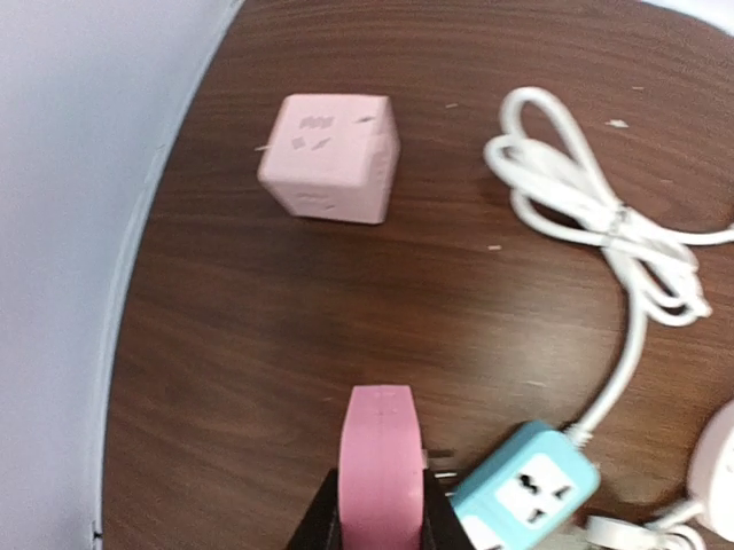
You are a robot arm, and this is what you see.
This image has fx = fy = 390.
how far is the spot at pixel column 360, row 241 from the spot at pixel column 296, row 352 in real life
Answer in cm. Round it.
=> 8 centimeters
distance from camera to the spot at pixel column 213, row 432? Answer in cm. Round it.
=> 24 centimeters
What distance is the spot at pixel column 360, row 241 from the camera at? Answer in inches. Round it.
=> 10 inches
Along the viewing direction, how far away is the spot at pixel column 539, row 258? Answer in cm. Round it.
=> 23 centimeters
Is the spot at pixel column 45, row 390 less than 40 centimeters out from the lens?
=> yes
